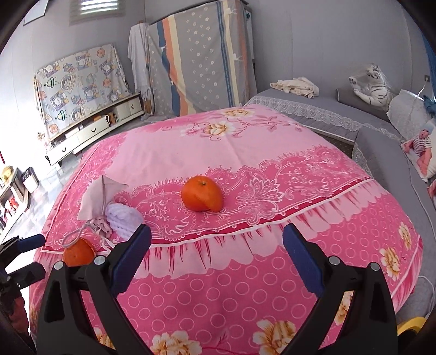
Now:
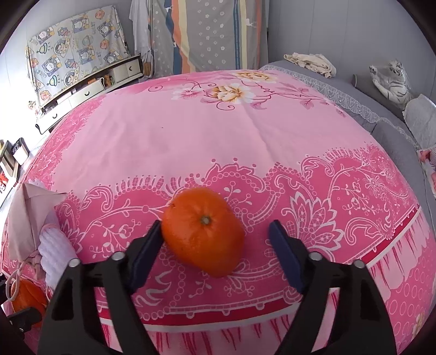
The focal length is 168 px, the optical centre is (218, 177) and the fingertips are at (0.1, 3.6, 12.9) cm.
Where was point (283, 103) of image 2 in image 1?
[254, 130]
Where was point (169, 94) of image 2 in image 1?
[177, 132]
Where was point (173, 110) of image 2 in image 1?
[183, 143]
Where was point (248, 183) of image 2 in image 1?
[227, 175]
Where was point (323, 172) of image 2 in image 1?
[273, 166]
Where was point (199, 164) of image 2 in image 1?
[201, 169]
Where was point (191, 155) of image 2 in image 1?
[196, 166]
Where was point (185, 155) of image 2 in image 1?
[193, 166]
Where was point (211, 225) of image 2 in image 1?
[206, 185]
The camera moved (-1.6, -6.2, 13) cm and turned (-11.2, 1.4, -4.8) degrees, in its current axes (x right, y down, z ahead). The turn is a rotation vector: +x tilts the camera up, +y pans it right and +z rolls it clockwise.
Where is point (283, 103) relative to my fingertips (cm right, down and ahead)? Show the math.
Match in image 1: (254, 130)
Lens distortion: too large to triangulate
Depth by eye ≈ 25.0 cm
Right of the camera ≈ 11.1 cm
Down from the camera ≈ -12.7 cm
From the fingertips = (right, down, depth) - fingertips = (11.1, -12.7, 25.0) - (0.1, 3.6, 12.9) = (11.0, -16.3, 12.1) cm
Is that point where the fingertips would close? no
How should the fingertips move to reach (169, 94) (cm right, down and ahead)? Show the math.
Match in image 1: (177, 132)
Lens distortion: too large to triangulate
Depth by eye ≈ 28.2 cm
Right of the camera ≈ -9.4 cm
Down from the camera ≈ -15.9 cm
From the fingertips = (right, down, depth) - fingertips = (-9.4, -15.9, 28.2) - (0.1, 3.6, 12.9) = (-9.5, -19.5, 15.3) cm
Is that point where the fingertips would close? no
